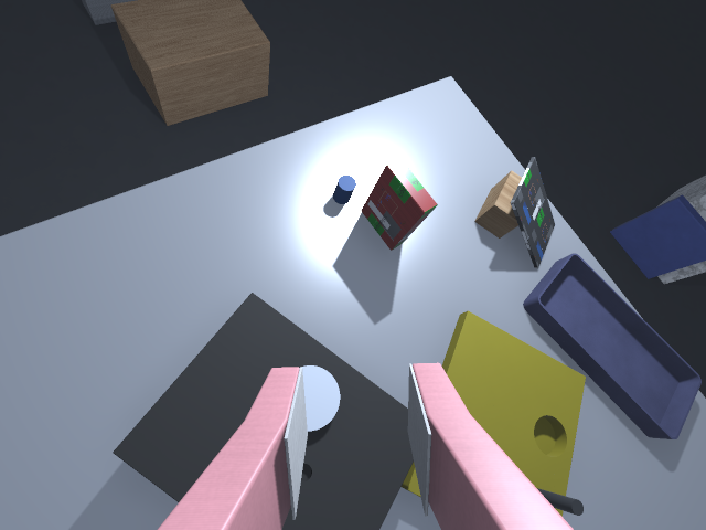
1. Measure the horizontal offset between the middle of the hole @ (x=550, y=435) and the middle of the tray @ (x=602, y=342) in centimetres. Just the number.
15.3
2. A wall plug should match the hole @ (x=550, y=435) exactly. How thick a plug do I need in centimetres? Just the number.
4.0
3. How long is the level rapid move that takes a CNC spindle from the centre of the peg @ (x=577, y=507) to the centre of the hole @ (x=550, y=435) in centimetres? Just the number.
5.8
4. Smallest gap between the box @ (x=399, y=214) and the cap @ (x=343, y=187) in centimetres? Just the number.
1.8
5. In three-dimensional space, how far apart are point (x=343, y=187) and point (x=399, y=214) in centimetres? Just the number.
7.4
